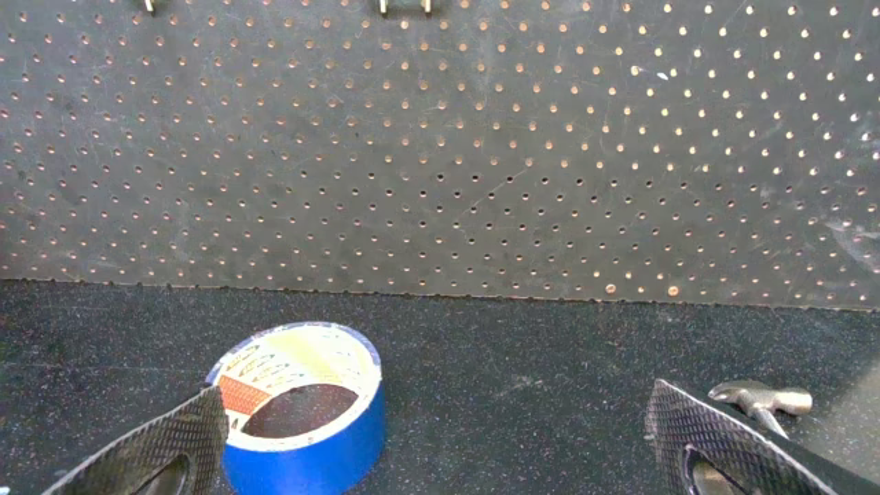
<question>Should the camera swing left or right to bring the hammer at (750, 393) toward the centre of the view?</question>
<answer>right</answer>
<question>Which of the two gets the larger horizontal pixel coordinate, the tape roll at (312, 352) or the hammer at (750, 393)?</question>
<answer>the hammer</answer>
